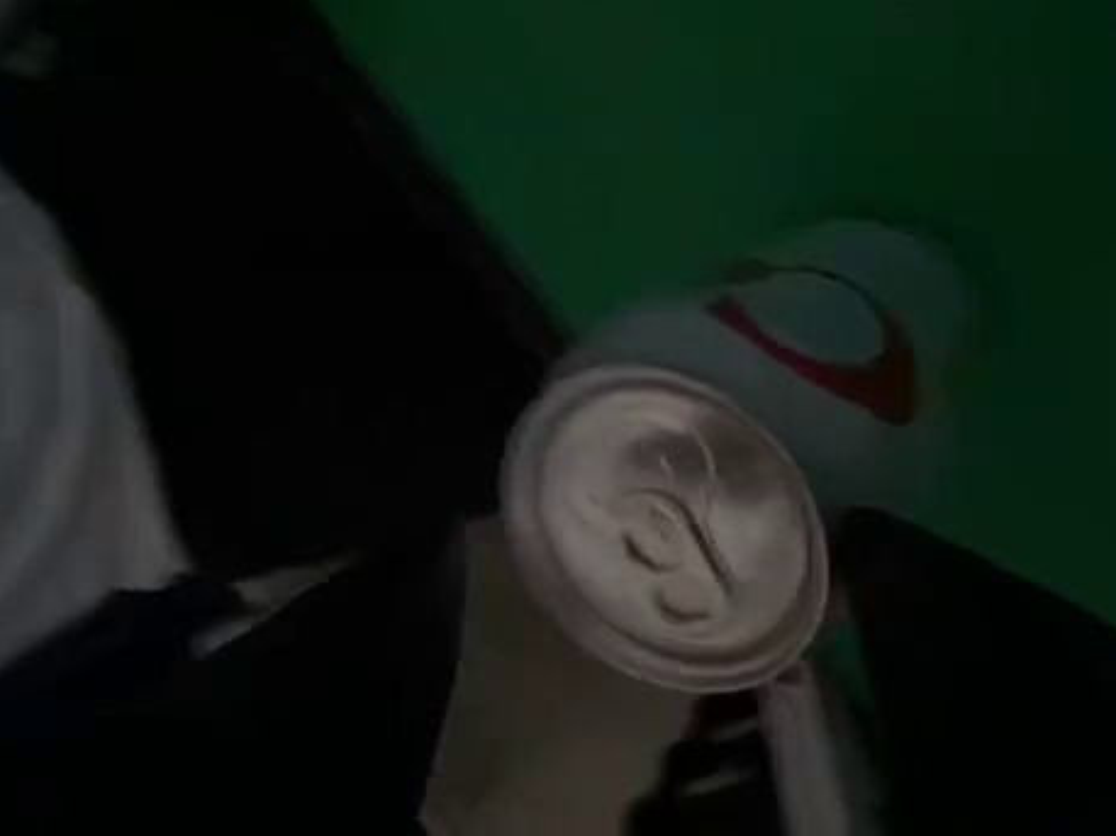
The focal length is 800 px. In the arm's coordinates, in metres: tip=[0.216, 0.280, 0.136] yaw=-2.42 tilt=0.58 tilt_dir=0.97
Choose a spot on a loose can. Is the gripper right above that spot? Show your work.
Loose can: pixel (673, 532)
Spot straight below the gripper: (668, 506)
Offset right in the image ≈ 0.002 m
Offset up in the image ≈ -0.004 m
Image right, in the arm's axes = (cos(yaw), sin(yaw)) = (cos(-2.42), sin(-2.42)) = (-0.751, -0.661)
Image up, in the arm's axes = (-sin(yaw), cos(yaw)) = (0.661, -0.751)
Move = offset right × image right + offset up × image up = 0.002 × (-0.751, -0.661) + (-0.004) × (0.661, -0.751) = (-0.004, 0.002) m
New position = tip + move = (0.216, 0.280) + (-0.004, 0.002) = (0.212, 0.282) m
Distance to move = √((-0.004)² + 0.002²) = 0.004 m
Lined up (within 0.02 m)? 0.004 < 0.02, so yes
